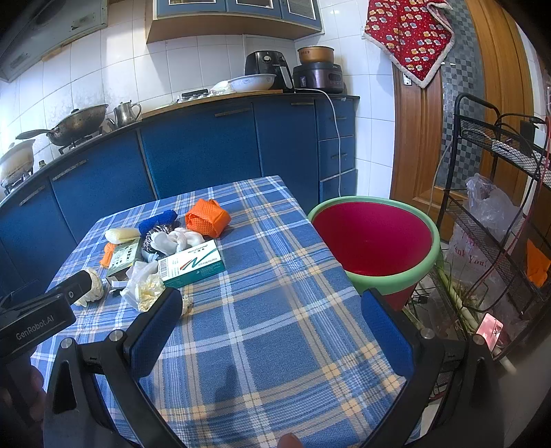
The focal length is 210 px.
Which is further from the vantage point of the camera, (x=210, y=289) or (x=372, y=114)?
(x=372, y=114)

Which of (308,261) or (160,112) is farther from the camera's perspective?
(160,112)

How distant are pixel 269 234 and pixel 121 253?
24.8 centimetres

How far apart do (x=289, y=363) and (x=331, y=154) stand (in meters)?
1.205

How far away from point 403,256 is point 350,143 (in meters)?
1.055

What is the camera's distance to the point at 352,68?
1001 millimetres

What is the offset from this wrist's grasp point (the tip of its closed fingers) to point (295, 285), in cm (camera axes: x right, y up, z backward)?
(2.4, -2.7, -9.8)

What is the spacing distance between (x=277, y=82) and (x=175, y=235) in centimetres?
100.1

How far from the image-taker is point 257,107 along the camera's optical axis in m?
0.784

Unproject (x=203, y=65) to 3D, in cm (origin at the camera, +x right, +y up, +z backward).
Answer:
(-42.5, 98.5, -95.1)

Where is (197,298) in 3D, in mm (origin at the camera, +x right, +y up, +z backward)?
(-89, -82, -228)

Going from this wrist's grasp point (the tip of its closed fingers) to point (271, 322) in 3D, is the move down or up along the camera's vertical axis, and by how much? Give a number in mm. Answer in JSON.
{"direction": "down", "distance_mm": 56}

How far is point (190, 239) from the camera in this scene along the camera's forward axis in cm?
28.8

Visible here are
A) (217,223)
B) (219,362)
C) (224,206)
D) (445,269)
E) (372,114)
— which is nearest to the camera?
(219,362)

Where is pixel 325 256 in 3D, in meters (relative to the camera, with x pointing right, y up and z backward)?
(0.067, -0.036, -0.262)

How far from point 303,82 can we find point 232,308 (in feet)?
4.172

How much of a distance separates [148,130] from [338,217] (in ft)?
2.167

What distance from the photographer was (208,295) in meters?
0.229

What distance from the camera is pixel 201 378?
144 mm

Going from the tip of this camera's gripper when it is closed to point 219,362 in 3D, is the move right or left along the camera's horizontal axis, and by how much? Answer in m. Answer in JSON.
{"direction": "left", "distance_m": 0.049}

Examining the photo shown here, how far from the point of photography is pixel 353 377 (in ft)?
0.429

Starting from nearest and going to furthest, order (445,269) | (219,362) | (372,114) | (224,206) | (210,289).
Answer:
(219,362), (210,289), (224,206), (445,269), (372,114)

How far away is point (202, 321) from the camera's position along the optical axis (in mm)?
198

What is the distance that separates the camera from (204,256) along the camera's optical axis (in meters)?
0.263

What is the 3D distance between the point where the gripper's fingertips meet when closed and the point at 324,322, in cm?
8.9

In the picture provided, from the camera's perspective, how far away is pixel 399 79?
2.555 feet

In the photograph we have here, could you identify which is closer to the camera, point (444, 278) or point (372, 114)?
point (444, 278)
